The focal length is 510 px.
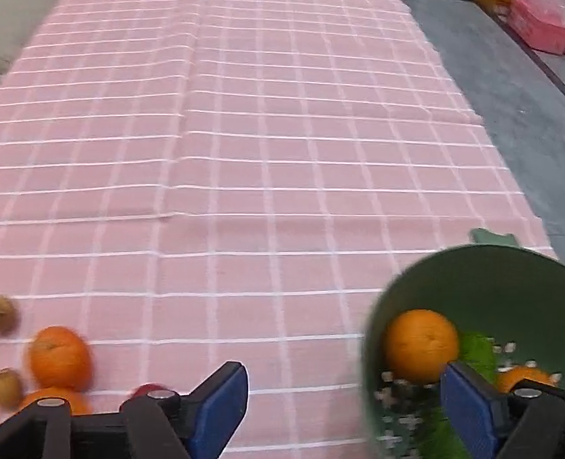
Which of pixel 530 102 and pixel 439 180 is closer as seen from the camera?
pixel 439 180

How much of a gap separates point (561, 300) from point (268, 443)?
21.1 cm

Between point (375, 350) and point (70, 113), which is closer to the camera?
point (375, 350)

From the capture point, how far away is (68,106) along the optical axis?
51.1cm

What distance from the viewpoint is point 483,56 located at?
1.65 m

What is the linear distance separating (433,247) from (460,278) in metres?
0.10

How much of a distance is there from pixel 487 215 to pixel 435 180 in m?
0.06

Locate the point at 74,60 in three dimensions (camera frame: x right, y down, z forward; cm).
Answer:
(-27.2, -21.7, 58.8)

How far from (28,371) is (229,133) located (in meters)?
0.29

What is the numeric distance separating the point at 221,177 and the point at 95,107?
0.609 feet

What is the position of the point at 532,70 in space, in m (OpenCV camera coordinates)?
(0.896, -0.595, 1.617)

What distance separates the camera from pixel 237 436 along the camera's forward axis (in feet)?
0.93

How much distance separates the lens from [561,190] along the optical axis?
3.717 feet

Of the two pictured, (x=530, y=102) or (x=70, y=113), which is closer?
(x=70, y=113)

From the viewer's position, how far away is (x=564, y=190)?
3.718ft

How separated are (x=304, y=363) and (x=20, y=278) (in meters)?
0.22

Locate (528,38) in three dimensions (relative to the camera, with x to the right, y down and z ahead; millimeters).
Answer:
(973, -792, 1769)

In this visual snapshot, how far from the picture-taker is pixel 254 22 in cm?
68.7

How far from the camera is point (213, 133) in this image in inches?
19.06

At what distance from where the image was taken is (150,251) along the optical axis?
37.6 cm

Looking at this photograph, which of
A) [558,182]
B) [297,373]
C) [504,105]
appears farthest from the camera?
[504,105]

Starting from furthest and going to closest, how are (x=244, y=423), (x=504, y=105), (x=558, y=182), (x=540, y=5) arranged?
(x=540, y=5) > (x=504, y=105) > (x=558, y=182) > (x=244, y=423)

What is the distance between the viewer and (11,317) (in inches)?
12.29
